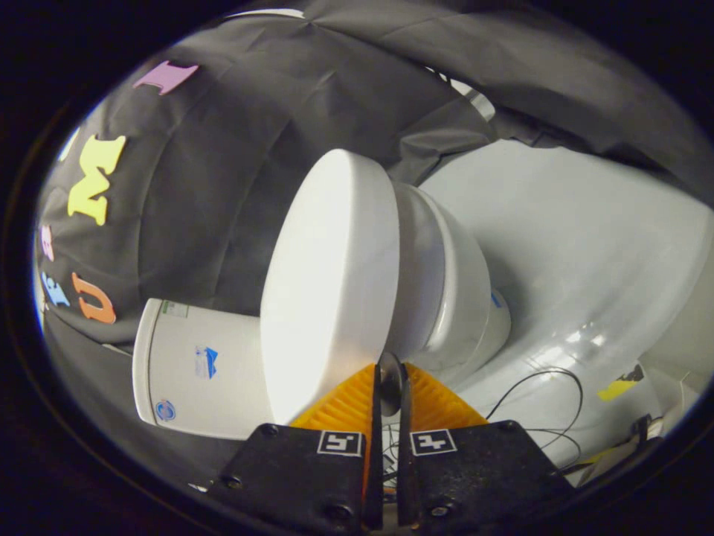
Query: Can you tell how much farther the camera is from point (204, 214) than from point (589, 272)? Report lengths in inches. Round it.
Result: Close to 18 in.
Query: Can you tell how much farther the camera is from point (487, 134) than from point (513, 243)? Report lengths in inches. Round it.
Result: Close to 5 in.
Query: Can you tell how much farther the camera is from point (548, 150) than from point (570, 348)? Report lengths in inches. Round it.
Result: Close to 6 in.
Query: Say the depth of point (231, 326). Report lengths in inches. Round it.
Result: About 21 in from the camera.
